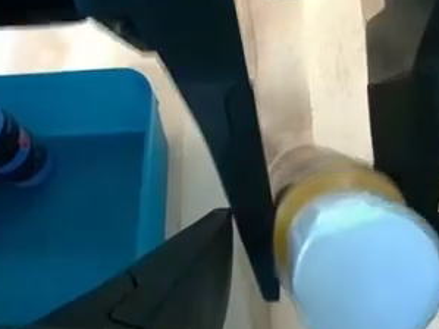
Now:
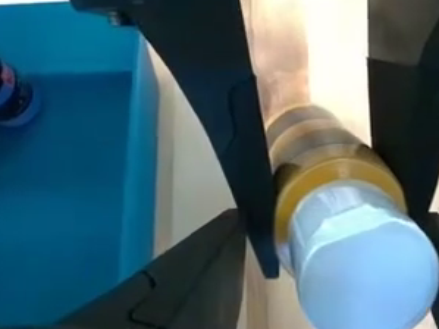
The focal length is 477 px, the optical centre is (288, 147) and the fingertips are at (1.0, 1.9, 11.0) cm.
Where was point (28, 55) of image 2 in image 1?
[44, 119]
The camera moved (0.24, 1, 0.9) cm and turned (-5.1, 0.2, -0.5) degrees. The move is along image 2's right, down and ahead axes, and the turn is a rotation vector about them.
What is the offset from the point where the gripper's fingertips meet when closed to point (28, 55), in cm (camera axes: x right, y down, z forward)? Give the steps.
Same point in image 1: (44, 119)
Lens distortion: small
With the camera's turn undone = (44, 119) rotated by (5.1, -0.2, 0.5) degrees = (40, 74)
Disparity in y = 74 - 55 = 19 px
Pixels from centre = 74 - 147 = -73 px
Depth = (focal length * move down - pixels from centre * move ahead) / disparity = (477 * 1 - (-73) * 0.9) / 19 = (477 - (-65.7)) / 19 = 542.7 / 19 = 28.6 cm
Right of the camera = (x - centre x) * depth / focal length = (28 - 288) * 28.6 / 477 = -15.6 cm
Down from the camera = (y - centre y) * depth / focal length = (55 - 147) * 28.6 / 477 = -5.5 cm
Offset = (right, down, depth) - fingertips = (-15.6, -5.5, 28.6) - (1.0, 1.9, 11.0) = (-16.6, -7.4, 17.6) cm
Between the fingers? no
